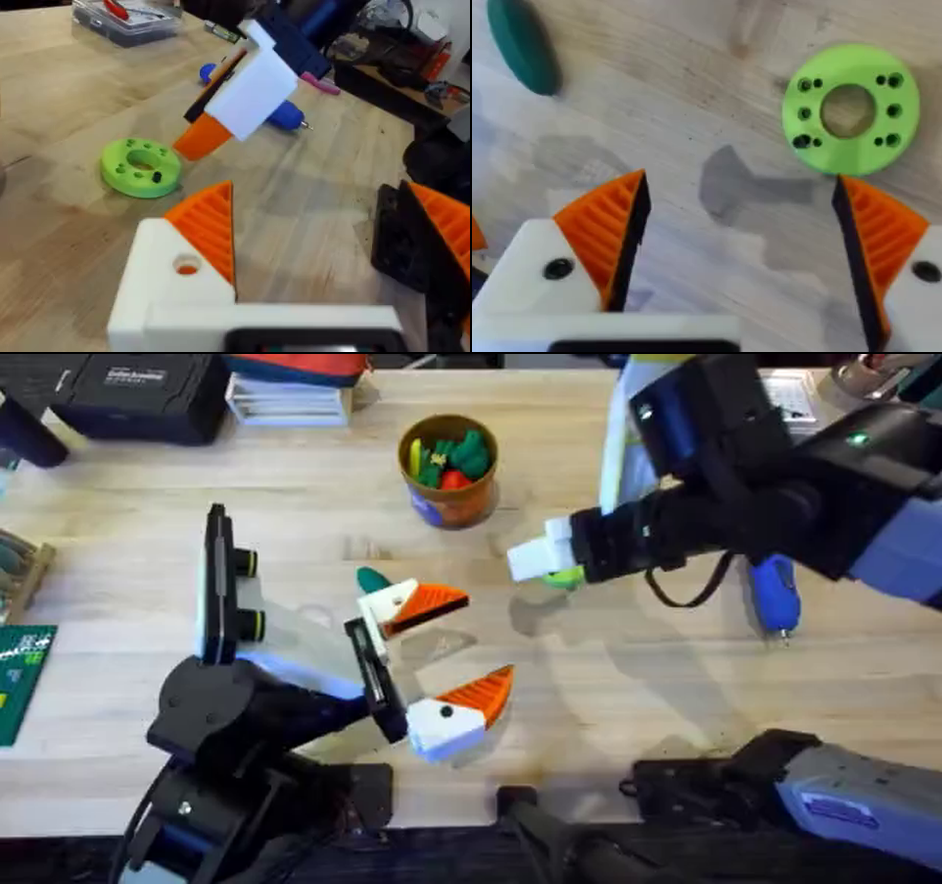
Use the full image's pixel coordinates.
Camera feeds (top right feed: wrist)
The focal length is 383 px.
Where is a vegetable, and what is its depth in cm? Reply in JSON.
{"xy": [521, 41], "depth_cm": 30.6}
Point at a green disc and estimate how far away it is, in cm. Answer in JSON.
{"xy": [849, 110], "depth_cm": 27.7}
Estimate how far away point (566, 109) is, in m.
0.332
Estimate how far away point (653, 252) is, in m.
0.330
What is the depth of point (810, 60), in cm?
26.6
